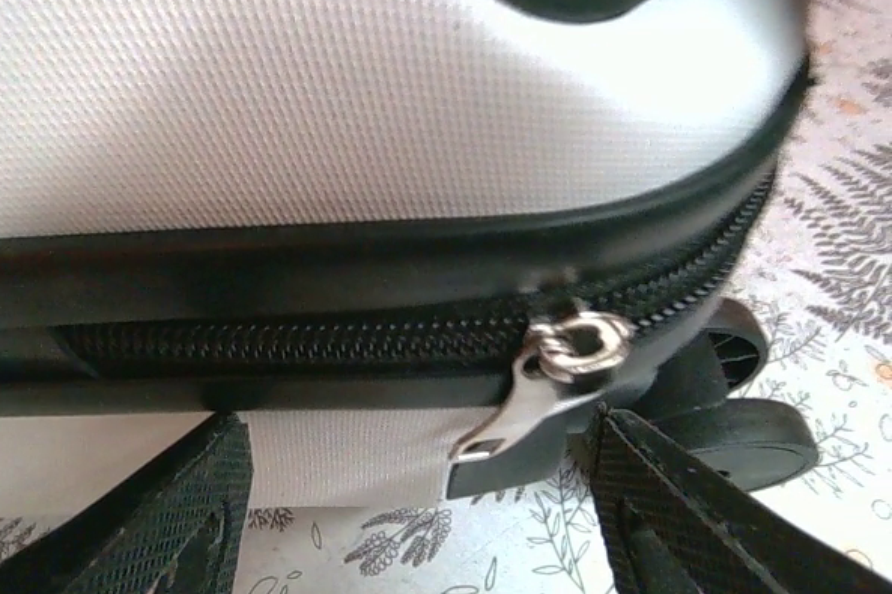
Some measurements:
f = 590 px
Is the silver metal zip puller at 530,399 at a distance of less than 2 inches from the tips of the gripper fingers? Return JSON. -> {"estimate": true}
Should the hand be moved left or right to match up with the black zip at 304,339? Return JSON. -> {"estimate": "left"}
Which way in the onboard image, up or down, gets the tool pointing at the black zip at 304,339? Return JSON. -> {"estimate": "up"}
